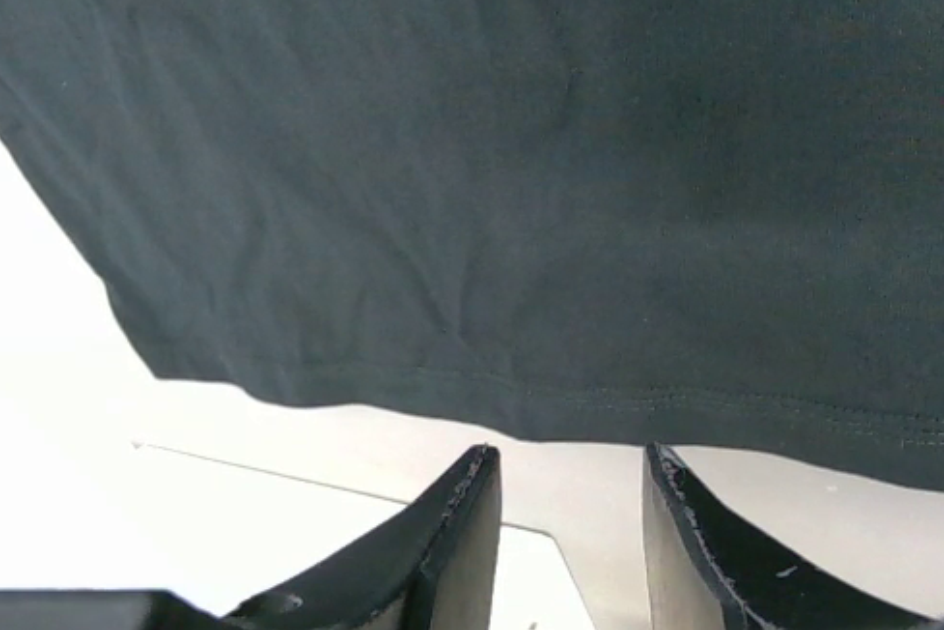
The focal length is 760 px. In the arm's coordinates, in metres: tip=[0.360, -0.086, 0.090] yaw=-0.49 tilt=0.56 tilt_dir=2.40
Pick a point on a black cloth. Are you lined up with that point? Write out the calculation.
Black cloth: pixel (800, 182)
Spot straight below the gripper: (696, 304)
Offset right in the picture ≈ 0.018 m
Offset up in the picture ≈ 0.037 m
Picture right, in the arm's axes = (cos(yaw), sin(yaw)) = (cos(-0.49), sin(-0.49)) = (0.882, -0.471)
Picture up, in the arm's axes = (-sin(yaw), cos(yaw)) = (0.471, 0.882)
Move = offset right · picture right + offset up · picture up = 0.018 · (0.882, -0.471) + 0.037 · (0.471, 0.882) = (0.033, 0.024) m
Target = tip + move = (0.360, -0.086) + (0.033, 0.024) = (0.393, -0.062) m
Distance to move = √(0.033² + 0.024²) = 0.041 m
Lined up (within 0.02 m)? 0.041 ≥ 0.02, so no
